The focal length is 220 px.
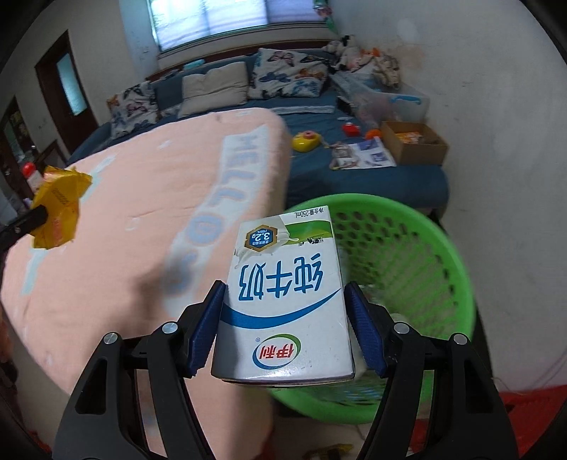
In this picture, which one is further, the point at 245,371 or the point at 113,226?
the point at 113,226

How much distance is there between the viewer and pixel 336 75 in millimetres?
1365

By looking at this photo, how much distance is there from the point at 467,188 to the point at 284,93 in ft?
4.477

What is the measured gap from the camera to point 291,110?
122.8 cm

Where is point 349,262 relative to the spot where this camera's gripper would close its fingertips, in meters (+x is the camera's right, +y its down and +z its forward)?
(0.110, 0.023, 0.234)

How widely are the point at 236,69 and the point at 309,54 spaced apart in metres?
0.621

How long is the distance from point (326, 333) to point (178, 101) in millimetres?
2157

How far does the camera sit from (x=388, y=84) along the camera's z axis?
3.090 ft

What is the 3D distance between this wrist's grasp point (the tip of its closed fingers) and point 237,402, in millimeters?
125

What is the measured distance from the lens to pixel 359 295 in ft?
0.314

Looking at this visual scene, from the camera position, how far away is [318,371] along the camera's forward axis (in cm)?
7.4

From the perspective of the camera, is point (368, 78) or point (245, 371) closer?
point (245, 371)

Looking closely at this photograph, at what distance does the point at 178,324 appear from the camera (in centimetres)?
7.4

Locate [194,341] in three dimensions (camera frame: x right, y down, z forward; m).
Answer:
(-0.034, 0.042, 0.068)

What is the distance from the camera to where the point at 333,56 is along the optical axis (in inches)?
53.54

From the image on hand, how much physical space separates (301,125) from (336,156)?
350 millimetres

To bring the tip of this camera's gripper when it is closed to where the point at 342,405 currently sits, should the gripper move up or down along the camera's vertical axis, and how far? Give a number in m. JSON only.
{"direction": "down", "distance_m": 0.123}

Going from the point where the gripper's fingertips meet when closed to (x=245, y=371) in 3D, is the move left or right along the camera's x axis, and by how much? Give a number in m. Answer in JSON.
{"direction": "left", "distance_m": 0.019}

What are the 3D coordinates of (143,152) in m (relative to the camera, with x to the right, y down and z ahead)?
(-0.370, -0.198, 0.455)

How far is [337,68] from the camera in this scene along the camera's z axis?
4.344 feet

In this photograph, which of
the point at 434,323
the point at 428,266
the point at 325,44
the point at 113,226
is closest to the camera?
the point at 434,323

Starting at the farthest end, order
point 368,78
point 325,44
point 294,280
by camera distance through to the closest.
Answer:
1. point 325,44
2. point 368,78
3. point 294,280

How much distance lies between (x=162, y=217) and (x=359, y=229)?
11.57 inches

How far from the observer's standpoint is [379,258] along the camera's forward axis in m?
0.330

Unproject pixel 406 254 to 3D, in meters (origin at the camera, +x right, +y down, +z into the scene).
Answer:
(0.178, 0.038, 0.285)

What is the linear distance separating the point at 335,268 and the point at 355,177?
72.9cm

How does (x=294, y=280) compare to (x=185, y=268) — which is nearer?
(x=294, y=280)
